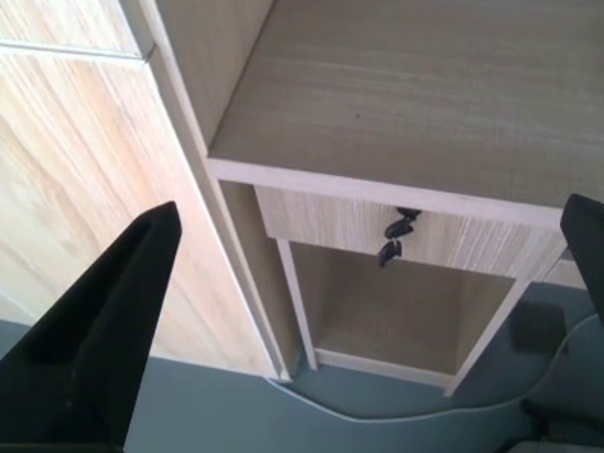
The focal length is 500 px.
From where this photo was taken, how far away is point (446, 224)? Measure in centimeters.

44.9 cm.

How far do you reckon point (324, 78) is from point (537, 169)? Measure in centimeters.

20.8 cm.

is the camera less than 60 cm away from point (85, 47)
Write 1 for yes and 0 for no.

1

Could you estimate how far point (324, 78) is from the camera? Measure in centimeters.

46.9 cm.

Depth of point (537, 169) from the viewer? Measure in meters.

0.396 m.

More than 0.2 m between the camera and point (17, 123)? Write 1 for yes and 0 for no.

1

